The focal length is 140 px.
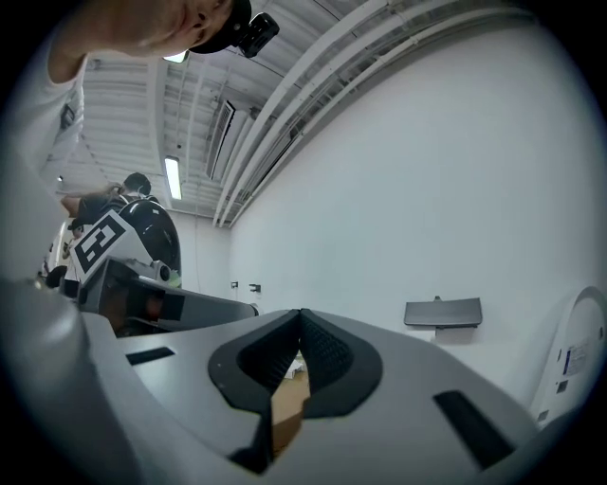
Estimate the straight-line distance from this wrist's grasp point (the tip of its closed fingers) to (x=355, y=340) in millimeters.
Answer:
55

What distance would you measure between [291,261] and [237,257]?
73.18 inches

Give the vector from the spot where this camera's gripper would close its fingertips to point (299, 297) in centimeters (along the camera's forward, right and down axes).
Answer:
(92.0, -3.4, 38.9)

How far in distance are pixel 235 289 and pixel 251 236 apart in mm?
1130

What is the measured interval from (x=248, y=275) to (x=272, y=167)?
1.509 meters

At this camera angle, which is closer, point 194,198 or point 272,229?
point 272,229

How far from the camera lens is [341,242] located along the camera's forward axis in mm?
813

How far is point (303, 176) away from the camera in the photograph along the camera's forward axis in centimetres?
126.2

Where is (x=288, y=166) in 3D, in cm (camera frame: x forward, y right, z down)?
(154.7, -18.3, -83.4)

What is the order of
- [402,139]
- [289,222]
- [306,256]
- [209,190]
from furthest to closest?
[209,190] > [289,222] > [306,256] > [402,139]

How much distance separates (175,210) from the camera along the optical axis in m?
2.688

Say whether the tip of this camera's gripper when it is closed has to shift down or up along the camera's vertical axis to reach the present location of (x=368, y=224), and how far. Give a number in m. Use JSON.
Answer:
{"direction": "up", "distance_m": 0.123}

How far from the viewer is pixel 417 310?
413 mm

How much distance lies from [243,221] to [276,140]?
1707 millimetres

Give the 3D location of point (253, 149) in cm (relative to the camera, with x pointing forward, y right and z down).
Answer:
(148.6, -60.1, -105.7)

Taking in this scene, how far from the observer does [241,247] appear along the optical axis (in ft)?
8.089

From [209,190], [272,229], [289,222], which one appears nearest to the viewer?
[289,222]

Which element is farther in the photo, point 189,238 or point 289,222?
point 189,238

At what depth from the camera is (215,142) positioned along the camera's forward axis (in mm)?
1405

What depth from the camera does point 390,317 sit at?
1.709ft

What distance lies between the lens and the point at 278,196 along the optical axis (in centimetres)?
160.8

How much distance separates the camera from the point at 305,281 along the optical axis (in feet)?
3.284

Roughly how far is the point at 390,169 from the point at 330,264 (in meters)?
0.627

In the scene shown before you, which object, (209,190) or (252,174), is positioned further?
(209,190)

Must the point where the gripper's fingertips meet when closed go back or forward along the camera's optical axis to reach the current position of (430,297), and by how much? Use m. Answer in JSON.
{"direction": "forward", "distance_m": 0.311}

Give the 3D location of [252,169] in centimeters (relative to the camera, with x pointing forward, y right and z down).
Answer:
(170.3, -67.4, -90.5)

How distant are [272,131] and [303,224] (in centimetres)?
98.1
